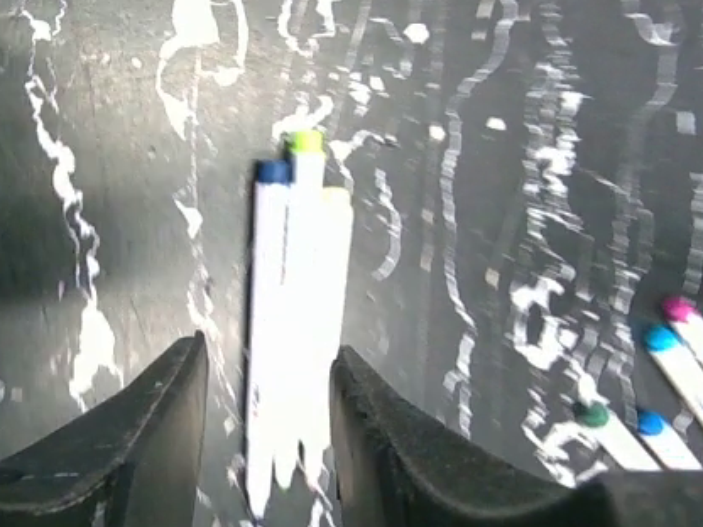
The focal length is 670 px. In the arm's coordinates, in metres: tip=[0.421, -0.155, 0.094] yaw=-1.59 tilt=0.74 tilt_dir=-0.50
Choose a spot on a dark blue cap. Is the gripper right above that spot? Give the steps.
Dark blue cap: pixel (269, 169)
Going straight down, the gripper lands at: (178, 278)
Gap right in the image ~ 0.029 m
Gap up in the image ~ 0.036 m
Image right, in the arm's axes = (cos(yaw), sin(yaw)) = (cos(-1.59), sin(-1.59)) = (-0.019, -1.000)
Image up, in the arm's axes = (-sin(yaw), cos(yaw)) = (1.000, -0.019)
Move = gap right * image right + gap up * image up = 0.029 * (-0.019, -1.000) + 0.036 * (1.000, -0.019) = (0.035, -0.030) m
Goal = tip + move = (0.421, -0.155) + (0.035, -0.030) = (0.456, -0.185) m
Length of the move = sqrt(0.035**2 + (-0.030)**2) = 0.046 m
Lined up (within 0.02 m)? 0.046 >= 0.02, so no
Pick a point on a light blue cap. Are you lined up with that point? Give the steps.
Light blue cap: pixel (659, 338)
Going straight down, the gripper lands at: (178, 278)
Gap right in the image ~ 0.222 m
Gap up in the image ~ -0.047 m
Image right, in the arm's axes = (cos(yaw), sin(yaw)) = (cos(-1.59), sin(-1.59)) = (-0.019, -1.000)
Image up, in the arm's axes = (-sin(yaw), cos(yaw)) = (1.000, -0.019)
Move = gap right * image right + gap up * image up = 0.222 * (-0.019, -1.000) + (-0.047) * (1.000, -0.019) = (-0.051, -0.221) m
Goal = tip + move = (0.421, -0.155) + (-0.051, -0.221) = (0.370, -0.376) m
Length of the move = sqrt((-0.051)**2 + (-0.221)**2) = 0.227 m
Lined up (within 0.02 m)? 0.227 >= 0.02, so no
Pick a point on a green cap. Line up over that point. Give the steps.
Green cap: pixel (306, 141)
Going straight down, the gripper lands at: (178, 278)
Gap right in the image ~ 0.042 m
Gap up in the image ~ 0.045 m
Image right, in the arm's axes = (cos(yaw), sin(yaw)) = (cos(-1.59), sin(-1.59)) = (-0.019, -1.000)
Image up, in the arm's axes = (-sin(yaw), cos(yaw)) = (1.000, -0.019)
Move = gap right * image right + gap up * image up = 0.042 * (-0.019, -1.000) + 0.045 * (1.000, -0.019) = (0.044, -0.043) m
Goal = tip + move = (0.421, -0.155) + (0.044, -0.043) = (0.465, -0.198) m
Length of the move = sqrt(0.044**2 + (-0.043)**2) = 0.062 m
Lined up before moving (within 0.02 m)? 0.062 >= 0.02, so no
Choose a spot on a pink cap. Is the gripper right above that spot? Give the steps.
Pink cap: pixel (678, 309)
Going straight down, the gripper lands at: (178, 278)
Gap right in the image ~ 0.230 m
Gap up in the image ~ -0.033 m
Image right, in the arm's axes = (cos(yaw), sin(yaw)) = (cos(-1.59), sin(-1.59)) = (-0.019, -1.000)
Image up, in the arm's axes = (-sin(yaw), cos(yaw)) = (1.000, -0.019)
Move = gap right * image right + gap up * image up = 0.230 * (-0.019, -1.000) + (-0.033) * (1.000, -0.019) = (-0.037, -0.229) m
Goal = tip + move = (0.421, -0.155) + (-0.037, -0.229) = (0.384, -0.384) m
Length of the move = sqrt((-0.037)**2 + (-0.229)**2) = 0.232 m
Lined up (within 0.02 m)? 0.232 >= 0.02, so no
